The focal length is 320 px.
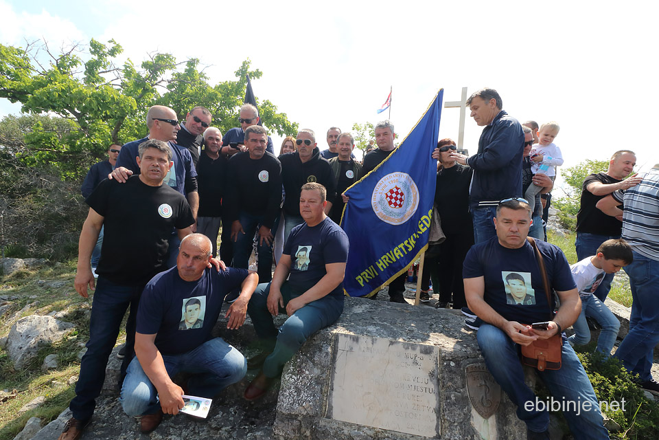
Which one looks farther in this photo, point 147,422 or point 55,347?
point 55,347

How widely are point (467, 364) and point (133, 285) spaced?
3.02 m

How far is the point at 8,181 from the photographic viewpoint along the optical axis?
10.6 metres

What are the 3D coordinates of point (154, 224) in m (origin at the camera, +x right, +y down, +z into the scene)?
(-1.61, 0.04, 2.98)

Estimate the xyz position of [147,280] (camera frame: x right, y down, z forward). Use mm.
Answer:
(-1711, 566, 3061)

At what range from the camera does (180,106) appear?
46.1 ft

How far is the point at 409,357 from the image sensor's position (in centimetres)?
273

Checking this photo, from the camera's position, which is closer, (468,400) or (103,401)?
(468,400)

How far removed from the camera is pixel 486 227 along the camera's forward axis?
3451 millimetres

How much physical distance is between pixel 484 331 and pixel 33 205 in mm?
12479

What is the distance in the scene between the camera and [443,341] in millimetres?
2859

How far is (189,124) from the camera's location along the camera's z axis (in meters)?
4.47

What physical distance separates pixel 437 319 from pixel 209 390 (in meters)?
2.31

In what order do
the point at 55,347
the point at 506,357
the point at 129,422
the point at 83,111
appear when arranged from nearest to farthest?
1. the point at 506,357
2. the point at 129,422
3. the point at 55,347
4. the point at 83,111

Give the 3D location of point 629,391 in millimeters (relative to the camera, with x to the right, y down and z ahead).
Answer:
(2668, 1525, 2891)

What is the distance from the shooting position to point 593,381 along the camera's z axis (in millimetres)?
2984

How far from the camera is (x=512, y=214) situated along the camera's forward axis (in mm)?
2686

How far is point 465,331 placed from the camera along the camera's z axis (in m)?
3.10

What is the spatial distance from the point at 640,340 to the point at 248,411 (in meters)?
3.92

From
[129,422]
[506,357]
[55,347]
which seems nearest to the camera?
[506,357]

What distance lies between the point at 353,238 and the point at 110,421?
324 cm

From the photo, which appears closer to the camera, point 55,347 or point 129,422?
point 129,422

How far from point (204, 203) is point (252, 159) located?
0.96 meters
